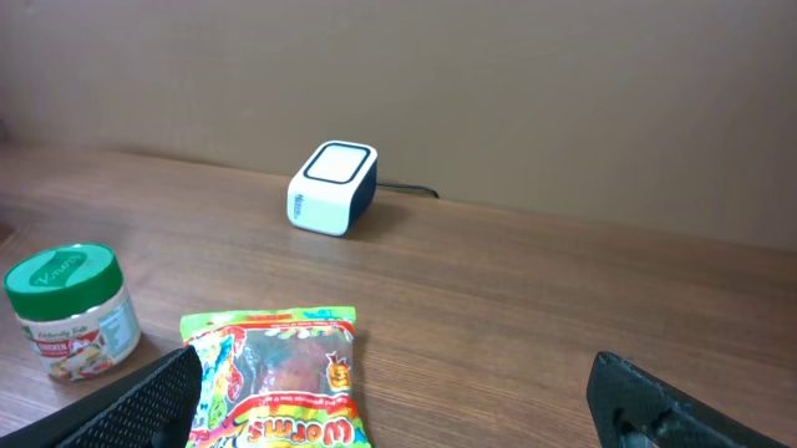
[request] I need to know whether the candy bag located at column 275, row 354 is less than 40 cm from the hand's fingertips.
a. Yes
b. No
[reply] a
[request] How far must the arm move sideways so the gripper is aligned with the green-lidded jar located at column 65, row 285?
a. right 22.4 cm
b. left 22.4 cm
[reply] b
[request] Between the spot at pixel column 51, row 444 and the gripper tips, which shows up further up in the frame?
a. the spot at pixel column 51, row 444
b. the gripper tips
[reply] b
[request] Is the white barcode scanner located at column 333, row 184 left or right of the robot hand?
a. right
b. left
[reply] b
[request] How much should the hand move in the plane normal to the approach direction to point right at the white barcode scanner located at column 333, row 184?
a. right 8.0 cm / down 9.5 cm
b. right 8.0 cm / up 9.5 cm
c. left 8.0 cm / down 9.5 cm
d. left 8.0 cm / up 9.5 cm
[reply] c
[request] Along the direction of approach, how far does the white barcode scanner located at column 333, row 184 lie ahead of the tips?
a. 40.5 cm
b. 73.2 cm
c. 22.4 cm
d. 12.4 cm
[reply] a
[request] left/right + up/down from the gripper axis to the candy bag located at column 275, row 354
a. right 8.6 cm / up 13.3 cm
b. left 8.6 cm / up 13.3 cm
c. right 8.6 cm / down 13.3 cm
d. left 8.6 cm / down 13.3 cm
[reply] d
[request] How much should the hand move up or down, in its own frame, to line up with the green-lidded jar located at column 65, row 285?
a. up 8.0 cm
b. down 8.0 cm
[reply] b
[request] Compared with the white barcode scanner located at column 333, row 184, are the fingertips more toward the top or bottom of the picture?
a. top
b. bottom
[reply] b
